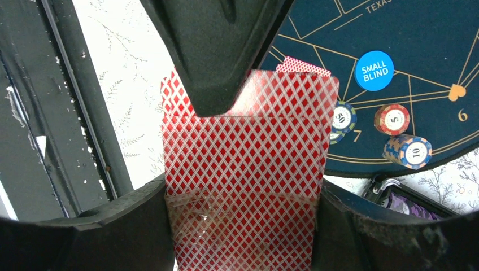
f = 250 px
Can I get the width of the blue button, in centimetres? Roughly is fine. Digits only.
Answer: 5
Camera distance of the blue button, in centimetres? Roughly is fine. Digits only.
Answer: 31
